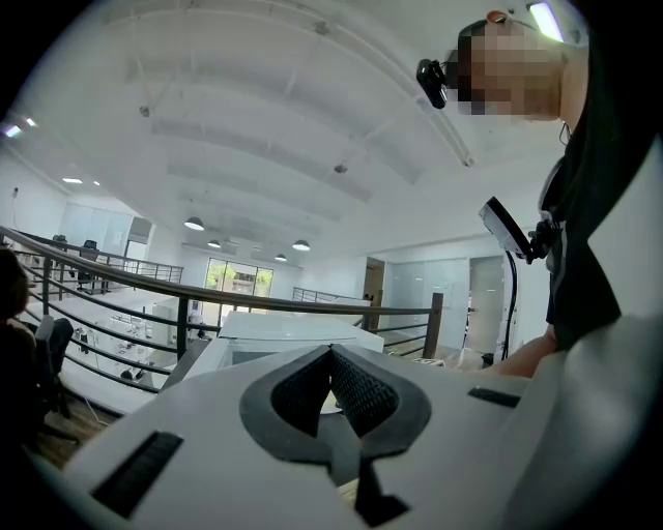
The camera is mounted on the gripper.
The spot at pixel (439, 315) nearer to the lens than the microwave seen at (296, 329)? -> No
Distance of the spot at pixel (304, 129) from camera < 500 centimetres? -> Yes
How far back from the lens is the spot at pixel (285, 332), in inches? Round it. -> 16 inches
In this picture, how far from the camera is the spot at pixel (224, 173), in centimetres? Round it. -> 344 centimetres
